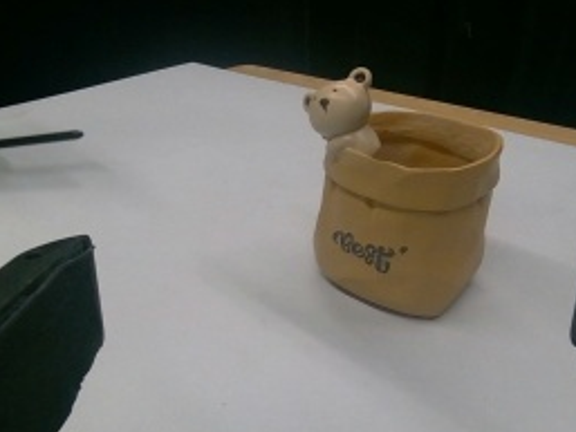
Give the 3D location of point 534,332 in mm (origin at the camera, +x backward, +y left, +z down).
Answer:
(-217, -111, 52)

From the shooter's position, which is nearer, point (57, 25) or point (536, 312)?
point (536, 312)

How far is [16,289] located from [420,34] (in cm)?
160.3

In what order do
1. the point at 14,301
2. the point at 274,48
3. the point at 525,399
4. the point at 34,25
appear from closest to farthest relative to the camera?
the point at 14,301 < the point at 525,399 < the point at 34,25 < the point at 274,48

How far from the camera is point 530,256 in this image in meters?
0.268

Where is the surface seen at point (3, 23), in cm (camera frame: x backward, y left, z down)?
(-85.2, 49.8, -33.8)

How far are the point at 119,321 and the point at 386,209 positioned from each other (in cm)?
13.9

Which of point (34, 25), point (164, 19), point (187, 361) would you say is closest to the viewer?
point (187, 361)

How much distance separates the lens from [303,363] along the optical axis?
209 mm

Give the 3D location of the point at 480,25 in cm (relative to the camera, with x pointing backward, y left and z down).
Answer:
(-155.2, -61.7, -60.9)

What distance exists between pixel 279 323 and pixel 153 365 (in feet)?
0.195

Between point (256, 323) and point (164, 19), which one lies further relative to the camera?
point (164, 19)

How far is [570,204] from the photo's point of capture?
314mm

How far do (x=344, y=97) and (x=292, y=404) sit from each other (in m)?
0.127

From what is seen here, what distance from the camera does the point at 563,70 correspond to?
165.0 centimetres

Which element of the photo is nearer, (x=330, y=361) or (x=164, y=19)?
(x=330, y=361)

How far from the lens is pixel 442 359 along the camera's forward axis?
0.206 metres

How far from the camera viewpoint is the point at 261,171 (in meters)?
0.385

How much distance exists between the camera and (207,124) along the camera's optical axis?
488mm

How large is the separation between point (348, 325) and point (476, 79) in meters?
1.653

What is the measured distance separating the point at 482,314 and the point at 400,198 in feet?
0.251

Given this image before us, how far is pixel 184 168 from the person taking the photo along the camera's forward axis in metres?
0.396

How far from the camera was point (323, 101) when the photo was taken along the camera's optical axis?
208 millimetres
